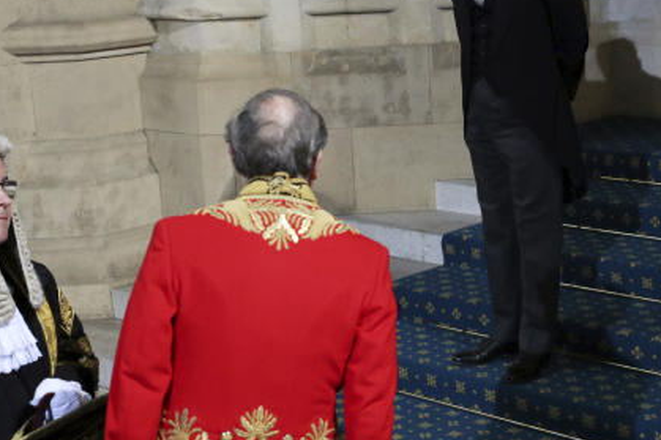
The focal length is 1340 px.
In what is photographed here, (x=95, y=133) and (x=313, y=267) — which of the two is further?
(x=95, y=133)

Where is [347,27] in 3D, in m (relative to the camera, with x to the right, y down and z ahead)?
(0.08, -0.92, 6.36)

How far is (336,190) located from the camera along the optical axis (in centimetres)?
643

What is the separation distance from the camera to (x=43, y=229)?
20.9 ft

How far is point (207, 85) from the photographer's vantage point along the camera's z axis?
627 cm

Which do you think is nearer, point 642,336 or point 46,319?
point 46,319

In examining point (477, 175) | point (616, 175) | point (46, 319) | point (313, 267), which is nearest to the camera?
point (313, 267)

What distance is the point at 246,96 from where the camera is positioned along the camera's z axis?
631 centimetres

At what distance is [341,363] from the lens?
7.96ft

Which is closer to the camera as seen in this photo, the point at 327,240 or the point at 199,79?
the point at 327,240

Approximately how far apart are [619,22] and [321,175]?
1.92m

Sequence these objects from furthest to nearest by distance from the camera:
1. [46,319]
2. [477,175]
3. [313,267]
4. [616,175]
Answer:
[616,175], [477,175], [46,319], [313,267]

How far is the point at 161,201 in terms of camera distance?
21.7 feet

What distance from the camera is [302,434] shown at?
2.43 m

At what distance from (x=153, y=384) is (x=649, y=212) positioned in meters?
3.57

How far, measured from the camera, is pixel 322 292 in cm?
236

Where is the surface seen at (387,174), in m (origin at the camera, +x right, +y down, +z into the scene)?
(0.27, -0.22, 6.43)

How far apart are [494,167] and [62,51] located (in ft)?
8.43

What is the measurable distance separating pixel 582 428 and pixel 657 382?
35 cm

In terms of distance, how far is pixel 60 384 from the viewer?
2.68 metres

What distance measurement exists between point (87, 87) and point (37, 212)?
638 mm

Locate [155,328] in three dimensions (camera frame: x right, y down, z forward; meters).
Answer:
(-0.30, 0.19, 2.36)

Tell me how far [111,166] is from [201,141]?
0.50 meters
